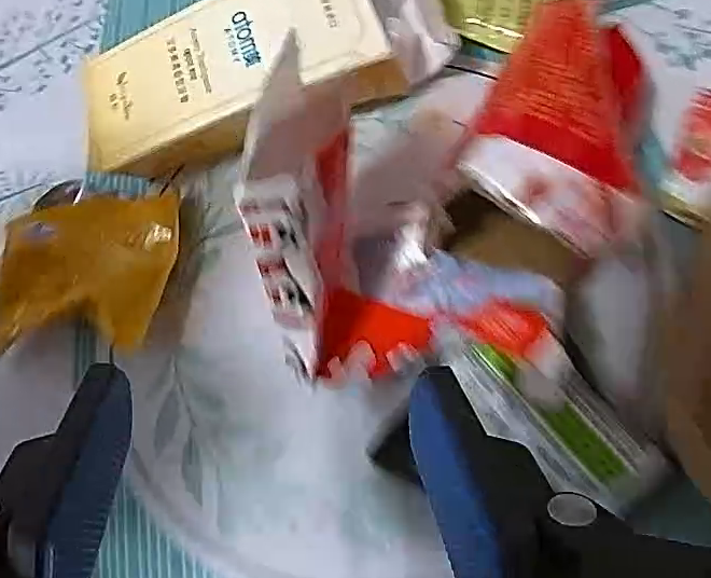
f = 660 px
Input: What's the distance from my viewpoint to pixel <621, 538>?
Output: Maybe 7.5 centimetres.
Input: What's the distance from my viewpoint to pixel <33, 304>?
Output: Maybe 22.0 centimetres.
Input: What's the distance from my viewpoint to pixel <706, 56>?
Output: Maybe 21.2 centimetres.
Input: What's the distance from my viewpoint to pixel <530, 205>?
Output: Maybe 14.5 centimetres.
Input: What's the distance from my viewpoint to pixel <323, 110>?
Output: Maybe 15.6 centimetres.
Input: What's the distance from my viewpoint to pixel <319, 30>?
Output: Maybe 20.6 centimetres.
